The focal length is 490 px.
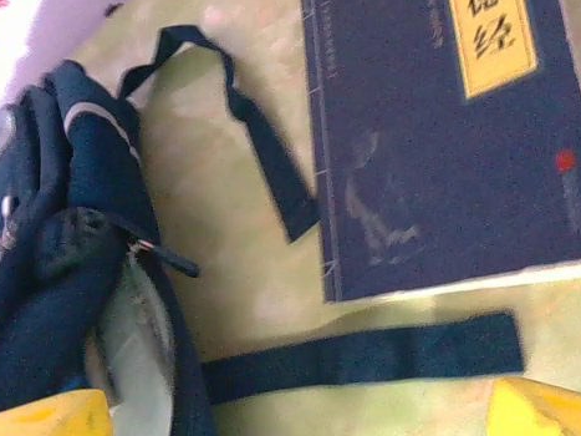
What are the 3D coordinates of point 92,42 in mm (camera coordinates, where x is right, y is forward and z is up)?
(-193, 470, 171)

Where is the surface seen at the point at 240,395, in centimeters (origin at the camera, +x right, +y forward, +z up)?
(-2.8, 27.4, -10.0)

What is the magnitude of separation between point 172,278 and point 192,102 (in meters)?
0.13

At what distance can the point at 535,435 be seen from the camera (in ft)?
0.25

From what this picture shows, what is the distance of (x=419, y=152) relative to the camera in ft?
0.73

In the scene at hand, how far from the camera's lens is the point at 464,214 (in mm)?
201

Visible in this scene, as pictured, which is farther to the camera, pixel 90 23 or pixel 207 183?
pixel 90 23

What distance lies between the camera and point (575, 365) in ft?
0.59

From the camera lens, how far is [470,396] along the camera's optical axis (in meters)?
0.20

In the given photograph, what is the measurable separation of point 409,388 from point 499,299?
0.185ft

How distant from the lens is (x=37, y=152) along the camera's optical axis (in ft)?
1.07

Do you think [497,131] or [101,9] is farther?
[101,9]

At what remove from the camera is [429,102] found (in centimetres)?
22.2

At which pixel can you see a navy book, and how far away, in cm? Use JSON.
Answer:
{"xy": [459, 116], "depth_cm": 21.0}

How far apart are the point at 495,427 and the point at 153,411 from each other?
0.18 metres

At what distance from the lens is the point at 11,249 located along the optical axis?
24.3cm

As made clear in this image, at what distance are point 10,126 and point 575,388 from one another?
38.9cm

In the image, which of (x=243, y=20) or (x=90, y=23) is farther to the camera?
(x=90, y=23)
